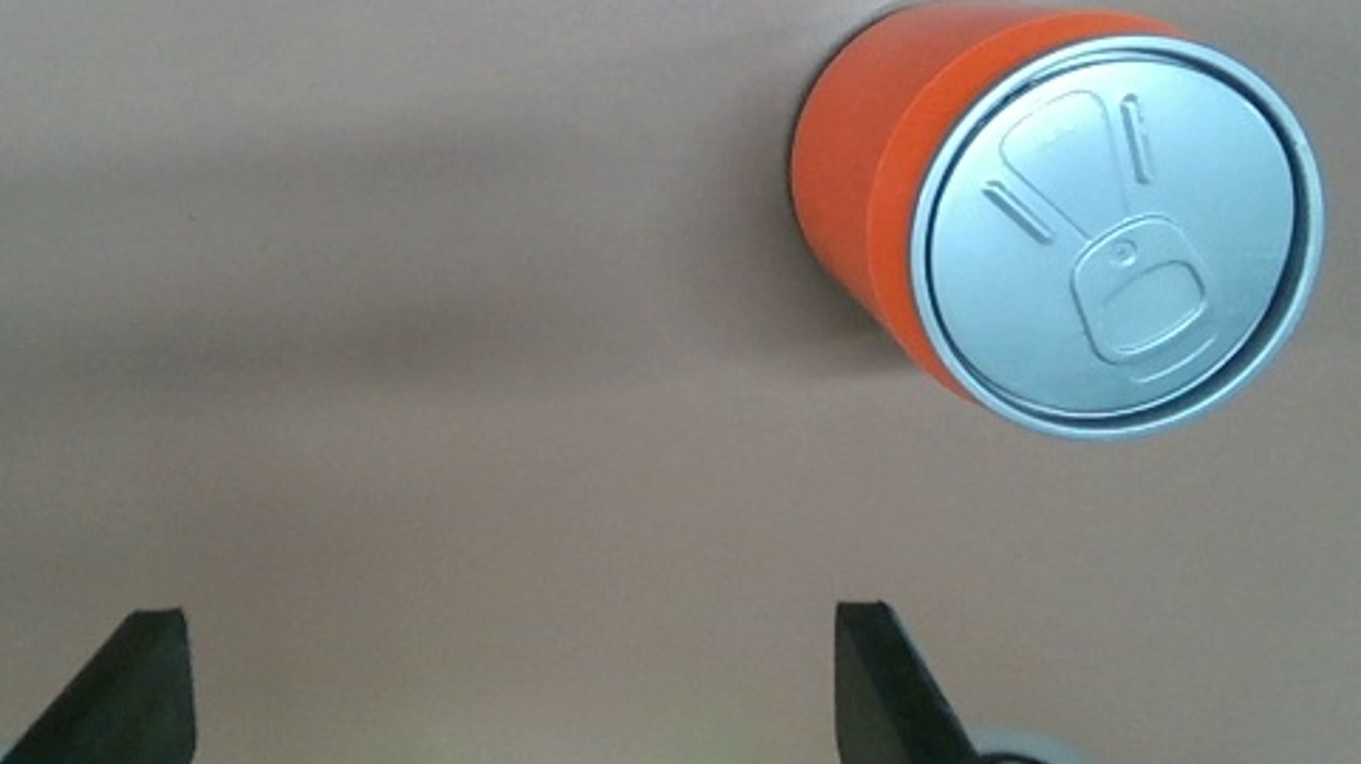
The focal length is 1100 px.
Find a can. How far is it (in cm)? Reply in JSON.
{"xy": [1068, 202], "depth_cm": 42.4}
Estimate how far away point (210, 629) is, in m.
0.695
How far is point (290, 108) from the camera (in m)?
0.619
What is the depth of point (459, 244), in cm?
63.8
